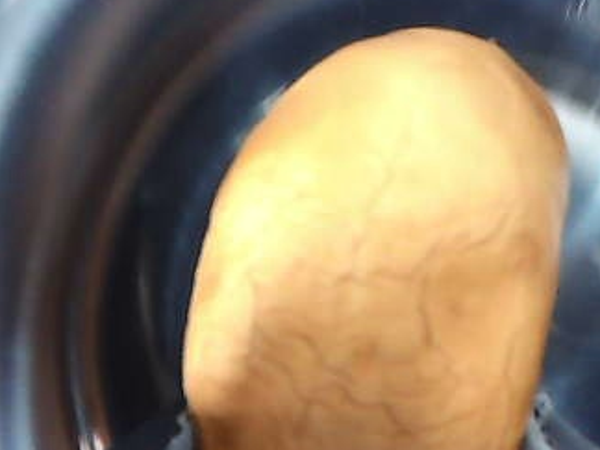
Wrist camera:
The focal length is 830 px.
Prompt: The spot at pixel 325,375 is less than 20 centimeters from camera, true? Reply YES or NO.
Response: YES

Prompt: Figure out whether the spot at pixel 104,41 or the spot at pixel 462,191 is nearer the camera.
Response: the spot at pixel 462,191

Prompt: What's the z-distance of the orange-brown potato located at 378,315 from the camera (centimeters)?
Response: 10.7 centimeters

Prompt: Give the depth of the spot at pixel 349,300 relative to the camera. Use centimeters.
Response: 10.8 centimeters

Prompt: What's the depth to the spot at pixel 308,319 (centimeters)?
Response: 10.9 centimeters

